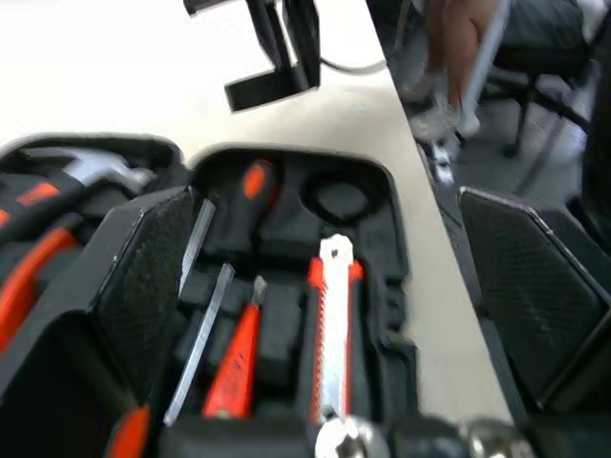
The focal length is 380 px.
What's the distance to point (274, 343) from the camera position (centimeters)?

16.7 cm

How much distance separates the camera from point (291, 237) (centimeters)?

21.6 cm

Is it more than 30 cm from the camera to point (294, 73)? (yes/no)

no

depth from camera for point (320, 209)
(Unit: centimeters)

23.9 cm

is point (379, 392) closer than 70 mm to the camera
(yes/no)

no

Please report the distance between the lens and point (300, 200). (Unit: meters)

0.239 m

